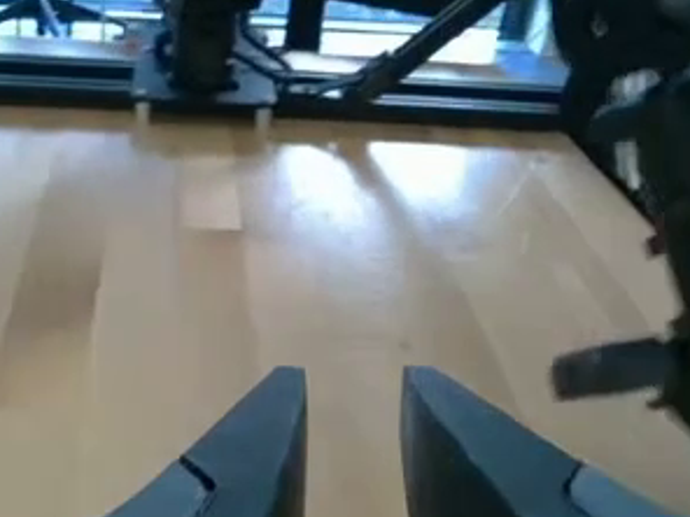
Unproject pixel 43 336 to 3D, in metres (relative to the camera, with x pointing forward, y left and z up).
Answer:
(0.409, 0.171, -0.044)

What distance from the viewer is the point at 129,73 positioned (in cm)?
69.0

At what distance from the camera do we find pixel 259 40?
69.8cm

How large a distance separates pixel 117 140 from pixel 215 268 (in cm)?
18.9

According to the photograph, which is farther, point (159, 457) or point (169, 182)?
point (169, 182)

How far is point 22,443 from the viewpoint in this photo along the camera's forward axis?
1.152 feet

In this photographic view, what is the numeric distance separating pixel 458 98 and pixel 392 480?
1.519 feet

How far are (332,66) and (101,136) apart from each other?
0.25 meters

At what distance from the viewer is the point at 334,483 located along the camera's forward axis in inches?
14.43

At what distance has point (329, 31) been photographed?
3.493ft

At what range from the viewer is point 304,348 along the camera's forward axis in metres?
0.44

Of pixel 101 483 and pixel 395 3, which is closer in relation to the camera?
pixel 101 483

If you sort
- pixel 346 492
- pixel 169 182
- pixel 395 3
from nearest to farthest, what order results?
pixel 346 492 → pixel 169 182 → pixel 395 3

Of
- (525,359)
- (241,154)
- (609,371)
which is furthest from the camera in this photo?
(241,154)

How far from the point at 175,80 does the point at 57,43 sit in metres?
0.16

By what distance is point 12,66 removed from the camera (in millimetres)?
657

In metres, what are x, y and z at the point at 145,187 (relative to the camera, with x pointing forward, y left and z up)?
(0.556, 0.151, 0.053)

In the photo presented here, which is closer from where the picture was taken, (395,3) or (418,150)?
(418,150)

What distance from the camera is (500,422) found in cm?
8.6

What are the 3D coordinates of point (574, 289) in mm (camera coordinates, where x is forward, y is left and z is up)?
(531, -153, -22)

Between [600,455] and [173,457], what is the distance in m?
0.22

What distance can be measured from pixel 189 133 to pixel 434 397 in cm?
58.0

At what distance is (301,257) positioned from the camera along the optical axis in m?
0.51
